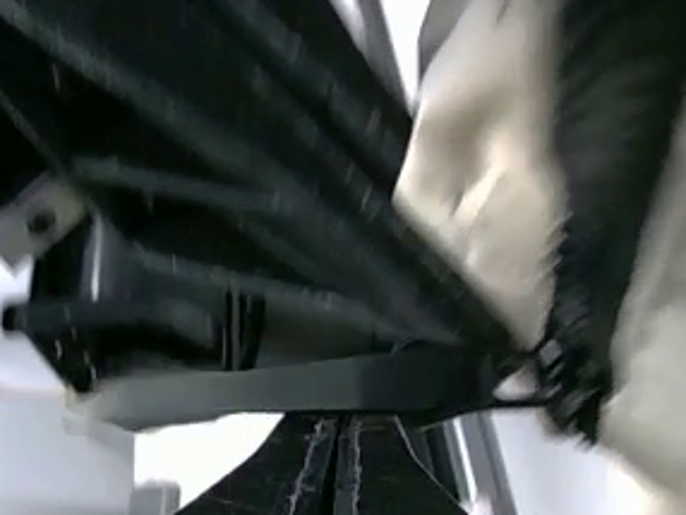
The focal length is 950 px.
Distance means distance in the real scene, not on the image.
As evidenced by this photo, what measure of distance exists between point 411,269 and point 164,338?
0.24 m

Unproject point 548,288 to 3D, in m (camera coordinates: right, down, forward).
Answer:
(0.030, 0.005, 0.135)

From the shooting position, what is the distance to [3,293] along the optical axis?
0.36m

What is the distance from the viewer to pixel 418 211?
135 mm

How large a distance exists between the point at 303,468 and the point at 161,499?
28.00 inches

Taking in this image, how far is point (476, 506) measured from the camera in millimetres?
334

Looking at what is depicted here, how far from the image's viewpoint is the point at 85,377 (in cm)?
37.0

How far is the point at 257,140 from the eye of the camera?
13.0 cm

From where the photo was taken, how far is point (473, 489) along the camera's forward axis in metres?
0.34

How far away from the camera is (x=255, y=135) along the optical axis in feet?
0.43

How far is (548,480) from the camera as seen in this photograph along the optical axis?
300mm

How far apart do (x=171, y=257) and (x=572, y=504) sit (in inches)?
6.62

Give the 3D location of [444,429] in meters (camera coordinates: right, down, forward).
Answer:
(0.040, 0.067, 0.363)

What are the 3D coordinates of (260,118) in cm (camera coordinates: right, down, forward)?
(-1.1, -1.9, 13.1)

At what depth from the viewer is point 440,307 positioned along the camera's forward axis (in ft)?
0.44

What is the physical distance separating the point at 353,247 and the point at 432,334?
0.059 feet

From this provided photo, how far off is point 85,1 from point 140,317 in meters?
0.23
